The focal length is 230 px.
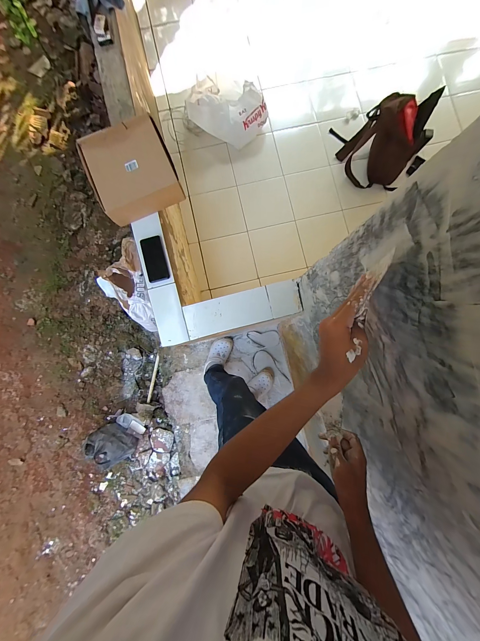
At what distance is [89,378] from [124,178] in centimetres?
128.2

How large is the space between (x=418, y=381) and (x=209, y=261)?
4.123ft

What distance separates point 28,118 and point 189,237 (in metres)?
1.641

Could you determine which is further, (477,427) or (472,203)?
(477,427)

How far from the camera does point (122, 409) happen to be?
151.5 centimetres

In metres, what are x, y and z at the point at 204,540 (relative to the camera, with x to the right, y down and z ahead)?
(-0.040, 0.244, 0.260)

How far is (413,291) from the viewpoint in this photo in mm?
329

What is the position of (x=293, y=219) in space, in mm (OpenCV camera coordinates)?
(332, -624, 1451)

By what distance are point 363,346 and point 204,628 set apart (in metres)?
0.329

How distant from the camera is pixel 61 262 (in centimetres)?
162.5

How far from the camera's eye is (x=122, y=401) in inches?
59.96

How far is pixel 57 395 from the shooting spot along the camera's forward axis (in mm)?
1560

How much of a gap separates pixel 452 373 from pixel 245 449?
30.1cm

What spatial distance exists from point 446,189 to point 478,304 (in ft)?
0.428

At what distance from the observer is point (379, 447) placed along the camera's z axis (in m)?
0.535

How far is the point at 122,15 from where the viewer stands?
1.021 metres

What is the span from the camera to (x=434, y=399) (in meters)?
0.334

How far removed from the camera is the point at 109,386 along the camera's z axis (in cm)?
152.9

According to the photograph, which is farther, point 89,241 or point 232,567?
point 89,241

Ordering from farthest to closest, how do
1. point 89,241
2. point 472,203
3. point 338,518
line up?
point 89,241 > point 338,518 > point 472,203

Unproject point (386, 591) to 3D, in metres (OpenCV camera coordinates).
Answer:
(0.225, 0.417, 0.361)

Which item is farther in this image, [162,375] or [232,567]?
[162,375]

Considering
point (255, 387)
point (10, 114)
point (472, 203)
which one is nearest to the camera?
point (472, 203)
